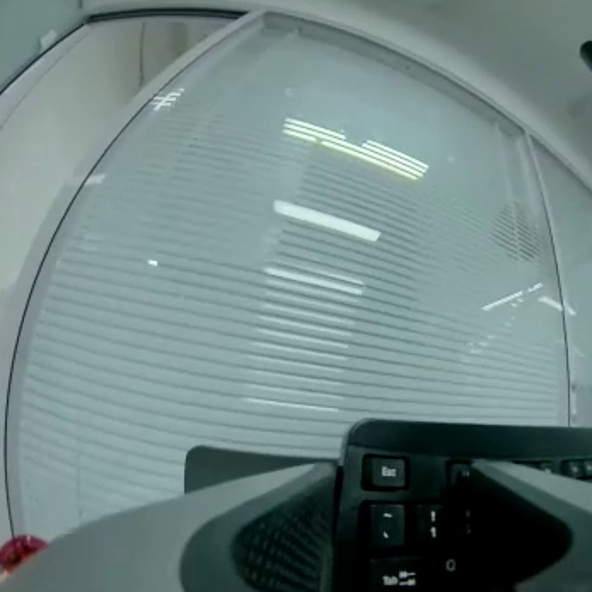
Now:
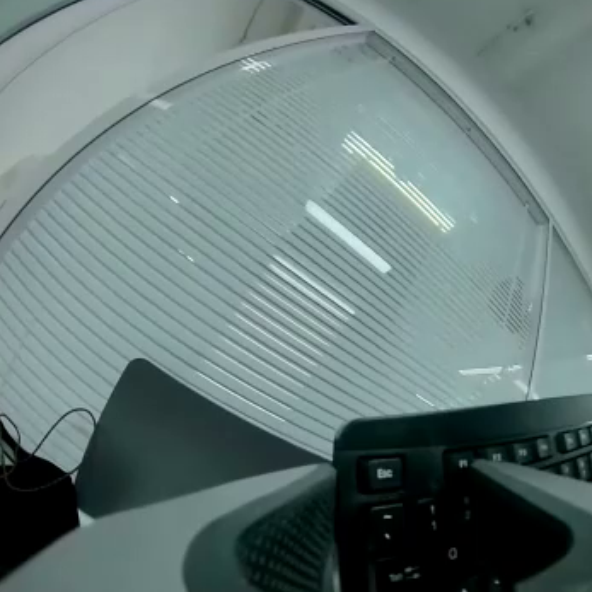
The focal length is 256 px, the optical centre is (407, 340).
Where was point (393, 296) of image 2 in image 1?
[395, 261]
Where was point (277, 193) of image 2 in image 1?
[244, 210]
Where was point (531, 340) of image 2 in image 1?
[549, 258]
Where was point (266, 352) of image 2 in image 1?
[301, 367]
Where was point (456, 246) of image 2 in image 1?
[439, 191]
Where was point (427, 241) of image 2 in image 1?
[408, 196]
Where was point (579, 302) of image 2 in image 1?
[580, 204]
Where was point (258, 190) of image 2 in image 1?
[225, 215]
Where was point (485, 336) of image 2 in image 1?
[500, 271]
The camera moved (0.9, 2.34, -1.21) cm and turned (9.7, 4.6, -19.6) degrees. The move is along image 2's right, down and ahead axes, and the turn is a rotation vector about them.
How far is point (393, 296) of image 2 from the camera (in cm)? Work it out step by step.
Same point in image 1: (395, 261)
Lens distortion: small
Corrected for the turn = (395, 261) rotated by (-9.7, -4.6, 19.6) degrees = (395, 303)
Disparity in y = 303 - 296 = 7 px, too small to triangulate
Estimated depth ~ 56.6 cm
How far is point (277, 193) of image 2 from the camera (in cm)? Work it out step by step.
Same point in image 1: (244, 210)
Lens distortion: too large to triangulate
Estimated depth ~ 43.4 cm
